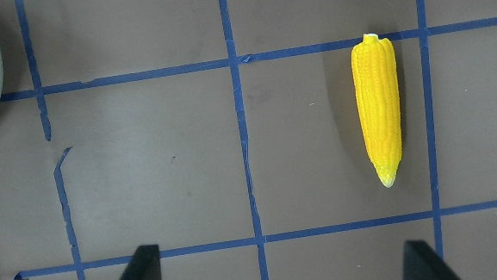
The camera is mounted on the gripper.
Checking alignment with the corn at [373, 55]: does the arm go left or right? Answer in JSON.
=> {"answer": "right"}
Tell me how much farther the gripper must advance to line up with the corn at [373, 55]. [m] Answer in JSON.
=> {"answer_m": 0.302}
